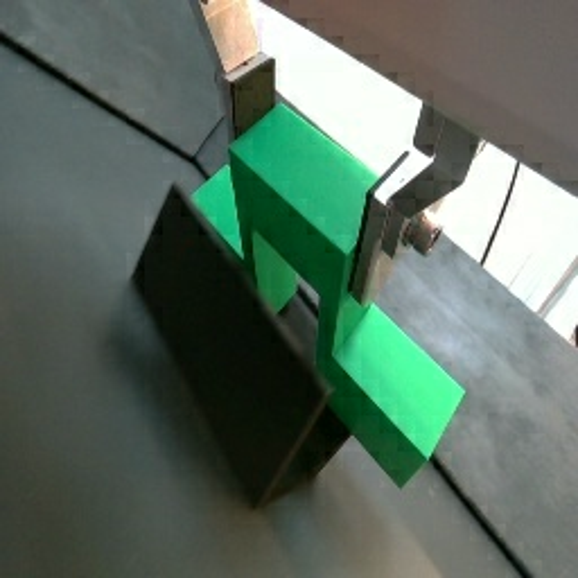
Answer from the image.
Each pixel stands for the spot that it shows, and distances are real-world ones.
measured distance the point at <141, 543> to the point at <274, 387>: 6.1 centimetres
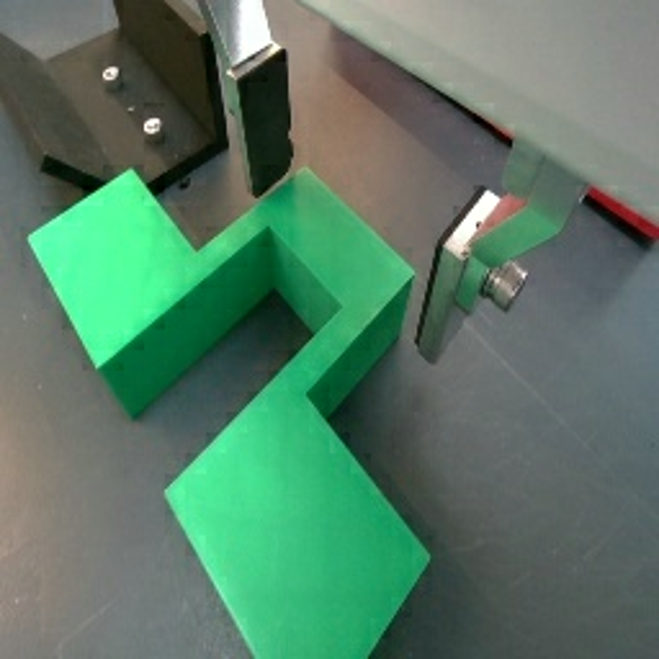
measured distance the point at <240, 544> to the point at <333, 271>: 7.6 centimetres
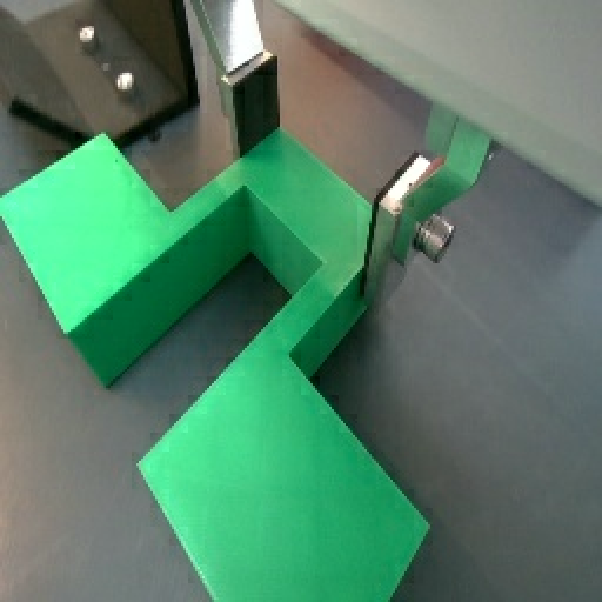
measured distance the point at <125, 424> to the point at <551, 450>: 15.1 centimetres
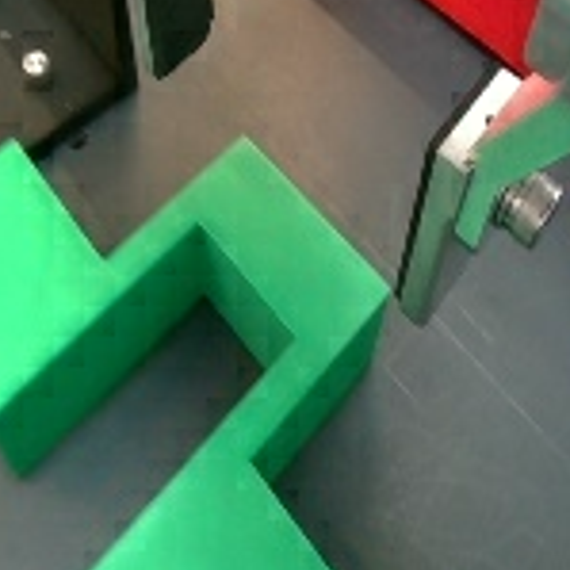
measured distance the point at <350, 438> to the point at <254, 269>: 4.9 centimetres
